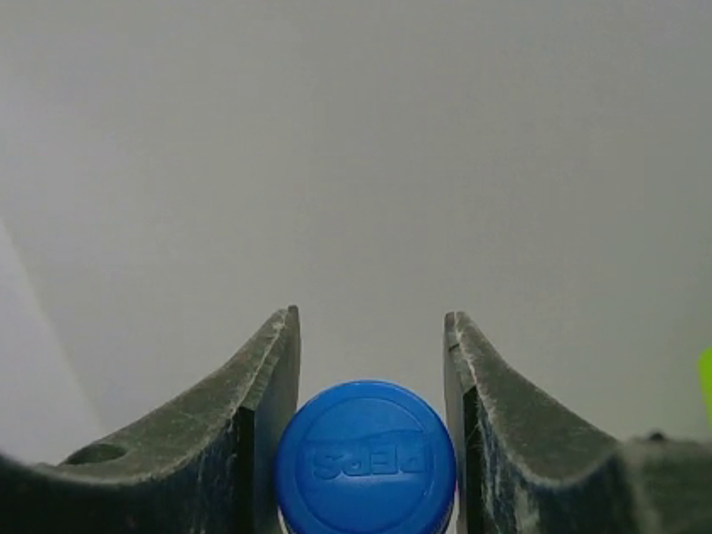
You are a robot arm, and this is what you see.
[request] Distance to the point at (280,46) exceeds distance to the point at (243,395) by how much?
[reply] 562 mm.
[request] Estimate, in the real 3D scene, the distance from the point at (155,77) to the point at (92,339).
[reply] 383 mm.
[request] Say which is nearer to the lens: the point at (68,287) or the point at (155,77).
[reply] The point at (155,77).
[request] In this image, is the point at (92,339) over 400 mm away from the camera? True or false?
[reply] True.
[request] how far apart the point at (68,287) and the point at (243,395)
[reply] 860 mm.
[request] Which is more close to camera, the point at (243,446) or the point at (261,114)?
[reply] The point at (243,446).
